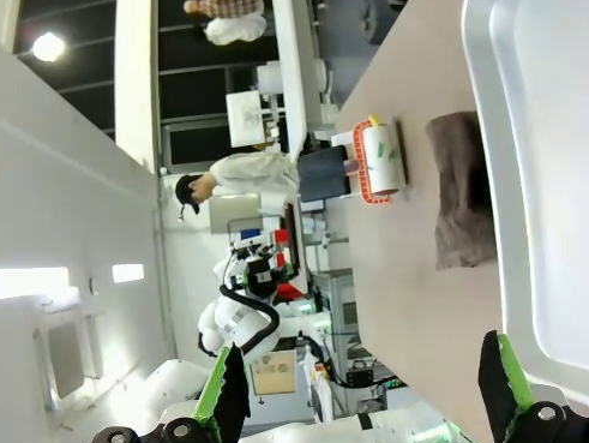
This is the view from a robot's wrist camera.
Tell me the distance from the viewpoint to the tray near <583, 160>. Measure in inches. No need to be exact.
11 inches
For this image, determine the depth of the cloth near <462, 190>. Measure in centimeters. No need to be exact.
41 centimeters
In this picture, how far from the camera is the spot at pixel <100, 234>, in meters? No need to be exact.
3.77 meters
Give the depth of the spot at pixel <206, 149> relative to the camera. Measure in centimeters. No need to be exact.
612 centimeters
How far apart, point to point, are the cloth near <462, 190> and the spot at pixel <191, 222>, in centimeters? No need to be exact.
571 centimeters
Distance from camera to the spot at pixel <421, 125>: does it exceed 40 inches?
no
